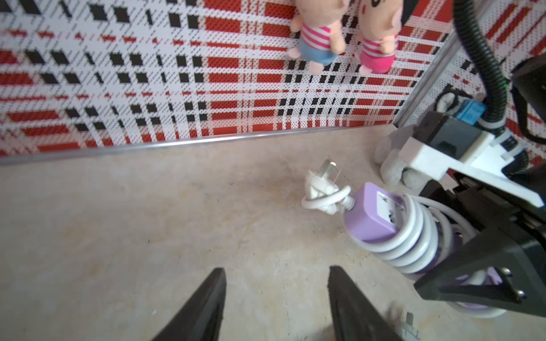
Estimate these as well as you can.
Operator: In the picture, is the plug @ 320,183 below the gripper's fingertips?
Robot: No.
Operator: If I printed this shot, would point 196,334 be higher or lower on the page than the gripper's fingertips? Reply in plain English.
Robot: Point 196,334 is lower in the shot.
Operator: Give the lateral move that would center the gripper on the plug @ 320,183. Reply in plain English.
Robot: The lateral shift required before the jaws line up with the plug @ 320,183 is 42 mm to the right.
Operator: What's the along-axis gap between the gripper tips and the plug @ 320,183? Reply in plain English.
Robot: The fingertips would draw level with the plug @ 320,183 after a forward move of 92 mm.
